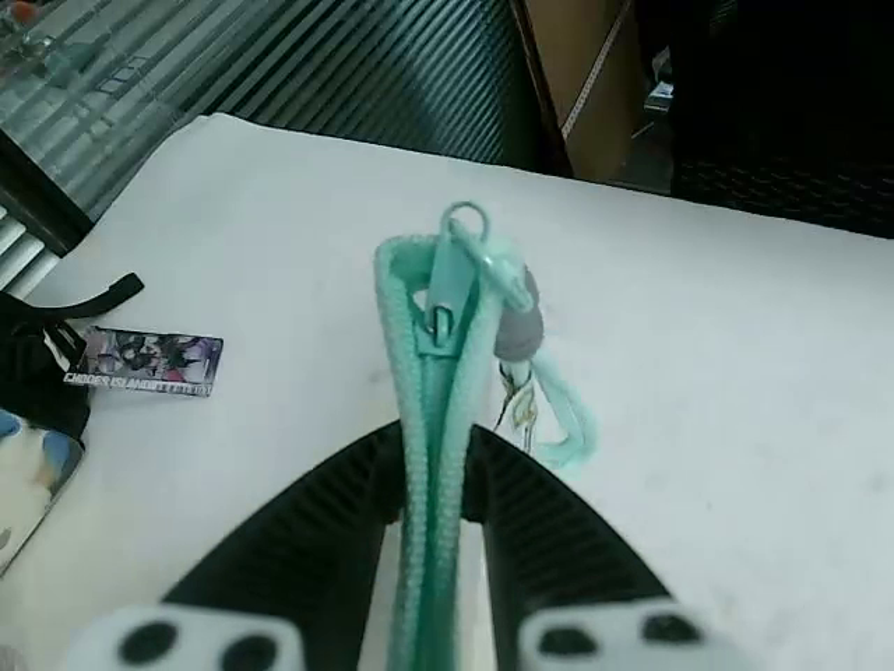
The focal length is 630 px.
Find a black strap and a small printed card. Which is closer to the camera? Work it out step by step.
Black strap: at (77, 312), depth ≈ 53.6 cm
Small printed card: at (147, 361), depth ≈ 47.0 cm
Compare the depths: 47.0 < 53.6
Answer: small printed card
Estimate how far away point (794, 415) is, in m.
0.35
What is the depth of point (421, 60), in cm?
96.1
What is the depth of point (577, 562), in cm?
9.3
